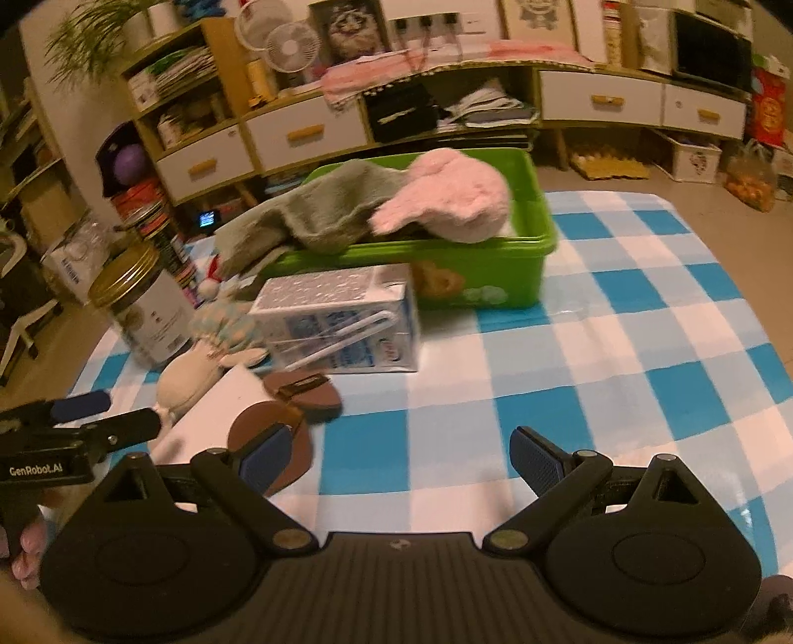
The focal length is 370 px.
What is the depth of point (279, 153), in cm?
103.0
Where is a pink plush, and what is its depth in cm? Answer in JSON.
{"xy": [452, 193], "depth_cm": 18.9}
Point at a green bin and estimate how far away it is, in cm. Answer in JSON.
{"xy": [499, 271], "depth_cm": 25.0}
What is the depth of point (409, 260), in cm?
25.0
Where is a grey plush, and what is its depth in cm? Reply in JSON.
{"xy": [326, 213], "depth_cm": 24.3}
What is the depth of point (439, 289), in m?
0.273
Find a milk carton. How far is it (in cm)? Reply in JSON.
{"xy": [348, 320], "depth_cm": 22.5}
